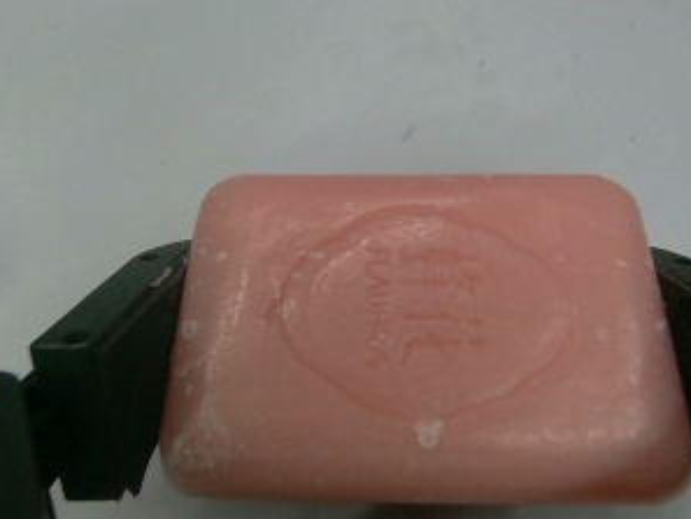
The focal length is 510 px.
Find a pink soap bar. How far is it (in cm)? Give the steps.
Location: (422, 359)
Edge pixels: (177, 338), (668, 338)
Apparent span = 668 − 177 = 491 px
Physical span ≈ 7.4 cm
Distance from the camera = focal length × physical span / apparent span = 510 × 7.4 / 491 = 7.7 cm
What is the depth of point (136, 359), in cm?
7.0
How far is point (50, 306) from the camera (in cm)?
11.9
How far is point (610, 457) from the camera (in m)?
0.066
